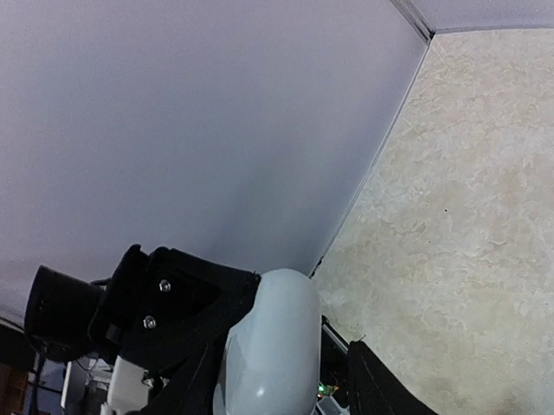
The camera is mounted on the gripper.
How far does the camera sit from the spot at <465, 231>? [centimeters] Around 38.3 centimeters.
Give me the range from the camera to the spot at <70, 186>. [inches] Roughly 16.2 inches from the viewpoint.
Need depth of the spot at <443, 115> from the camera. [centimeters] Estimated at 48.8 centimeters.
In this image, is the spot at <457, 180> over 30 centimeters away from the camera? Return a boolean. true
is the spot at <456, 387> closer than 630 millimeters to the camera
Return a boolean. true
